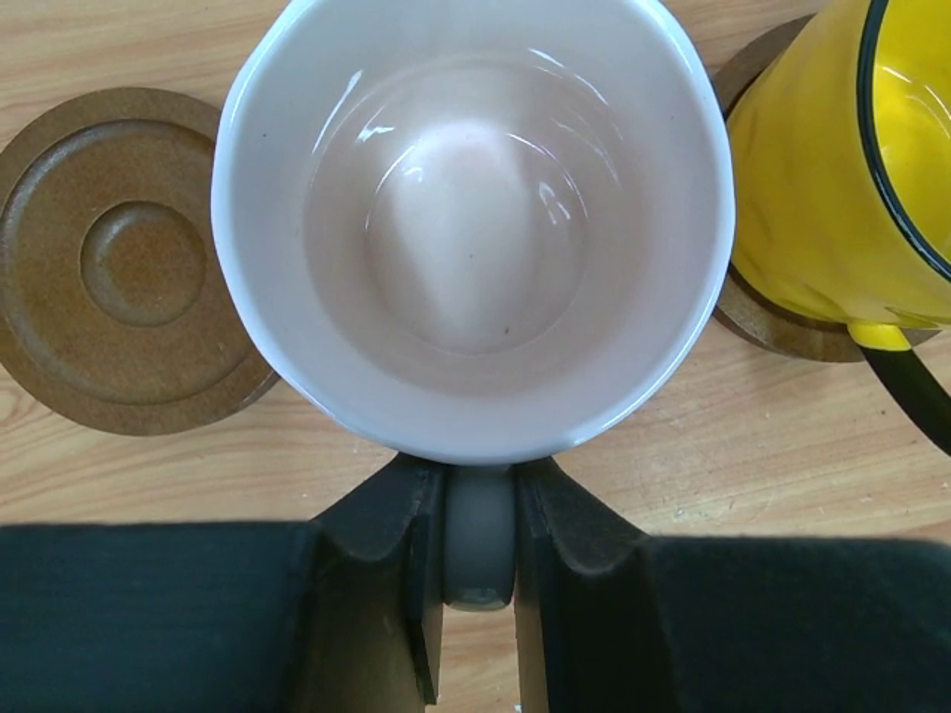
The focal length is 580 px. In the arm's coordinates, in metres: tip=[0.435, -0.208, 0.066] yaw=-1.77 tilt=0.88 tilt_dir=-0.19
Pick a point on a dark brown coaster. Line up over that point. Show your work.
Dark brown coaster: pixel (124, 333)
Spot straight below the gripper: (481, 434)
Error right in the picture ~ -0.117 m
Error up in the picture ~ 0.025 m
Picture right, in the arm's axes = (cos(yaw), sin(yaw)) = (cos(-1.77), sin(-1.77)) = (-0.198, -0.980)
Picture up, in the arm's axes = (-sin(yaw), cos(yaw)) = (0.980, -0.198)
Move = error right * picture right + error up * picture up = -0.117 * (-0.198, -0.980) + 0.025 * (0.980, -0.198) = (0.048, 0.110) m
New position = tip + move = (0.435, -0.208) + (0.048, 0.110) = (0.483, -0.098) m
Distance to move = sqrt(0.048**2 + 0.110**2) = 0.120 m
Lined up already (within 0.02 m)? 0.120 >= 0.02, so no
